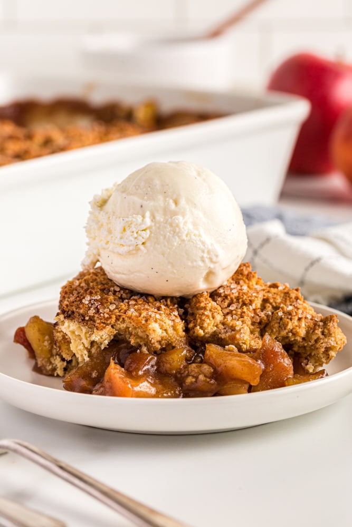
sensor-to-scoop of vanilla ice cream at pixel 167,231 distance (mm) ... 436
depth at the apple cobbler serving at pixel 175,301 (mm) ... 449
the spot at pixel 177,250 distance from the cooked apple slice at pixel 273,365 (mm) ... 57
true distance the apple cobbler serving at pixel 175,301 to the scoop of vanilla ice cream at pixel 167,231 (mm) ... 30
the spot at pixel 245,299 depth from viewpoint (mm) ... 450
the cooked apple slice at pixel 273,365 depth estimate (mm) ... 420
